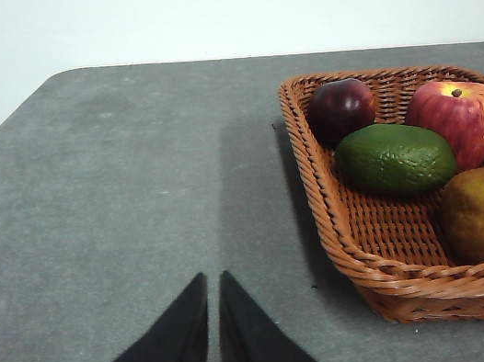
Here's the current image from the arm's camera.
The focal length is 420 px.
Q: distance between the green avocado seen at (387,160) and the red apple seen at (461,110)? 3.0 in
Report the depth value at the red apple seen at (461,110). 12.4 in
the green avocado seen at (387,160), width 2.1 in
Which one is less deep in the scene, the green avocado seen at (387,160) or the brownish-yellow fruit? the brownish-yellow fruit
